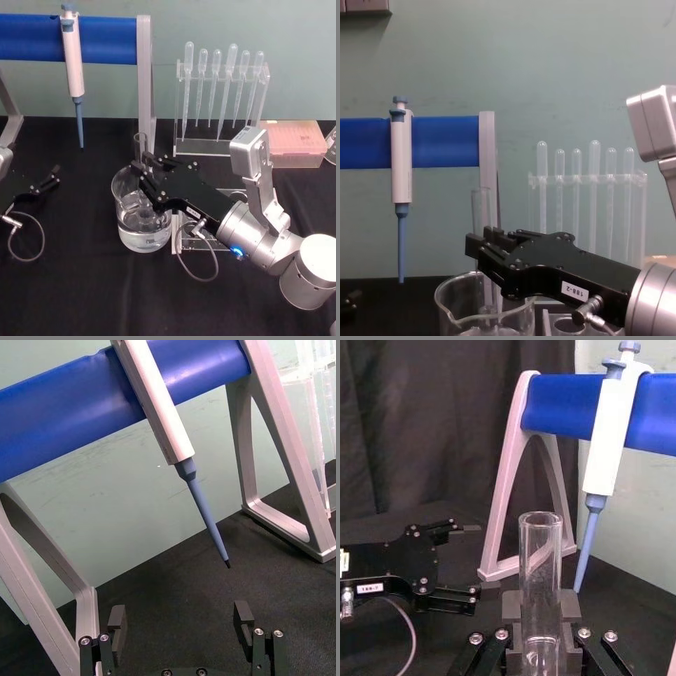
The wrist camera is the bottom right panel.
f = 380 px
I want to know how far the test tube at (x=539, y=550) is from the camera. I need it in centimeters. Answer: 14.2 cm
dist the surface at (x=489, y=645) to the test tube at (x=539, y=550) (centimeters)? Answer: 3.9 cm
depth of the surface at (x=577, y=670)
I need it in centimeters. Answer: 14.2 cm
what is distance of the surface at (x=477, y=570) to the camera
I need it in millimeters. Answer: 547 mm
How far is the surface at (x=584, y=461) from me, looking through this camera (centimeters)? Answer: 94.6 cm
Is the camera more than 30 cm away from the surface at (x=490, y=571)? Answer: Yes
